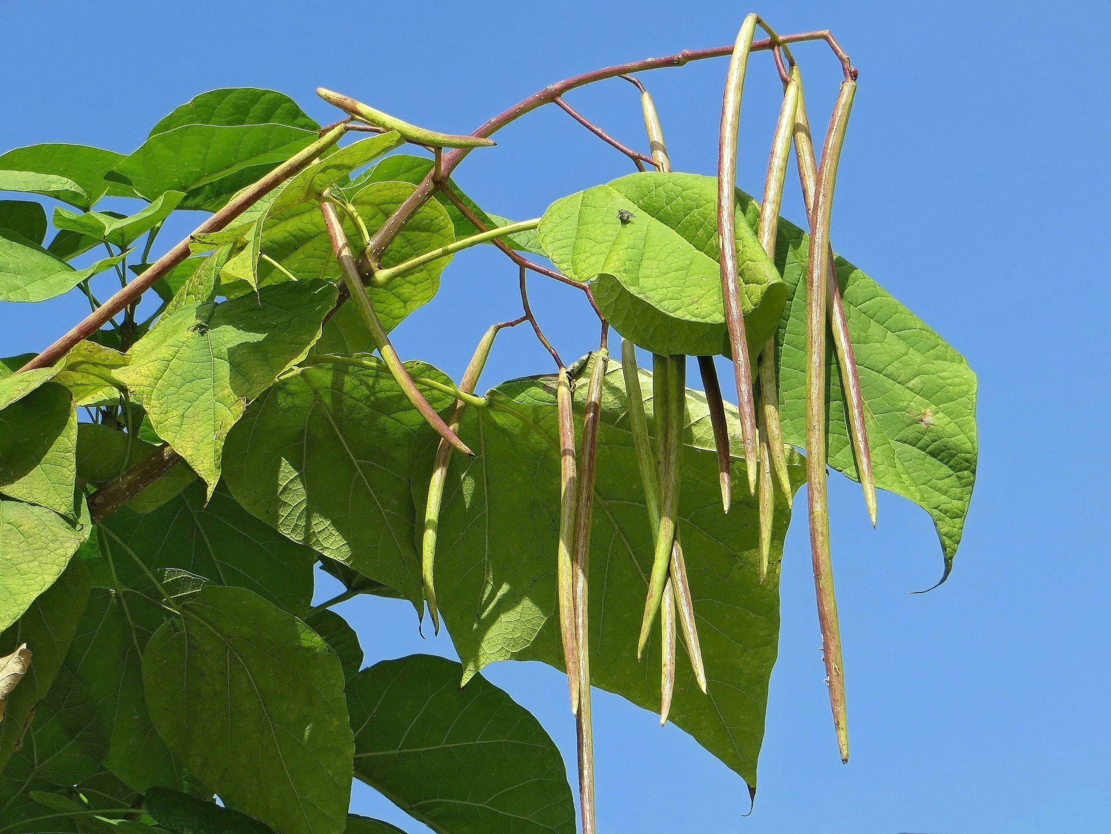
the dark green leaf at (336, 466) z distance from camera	90.3 centimetres.
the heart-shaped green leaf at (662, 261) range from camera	73.9 centimetres.
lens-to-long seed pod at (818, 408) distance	67.7 centimetres.
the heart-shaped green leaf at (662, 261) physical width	11.2 centimetres.
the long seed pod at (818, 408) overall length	27.4 centimetres.
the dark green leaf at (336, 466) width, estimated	14.4 centimetres.
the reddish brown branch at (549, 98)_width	0.7 centimetres.
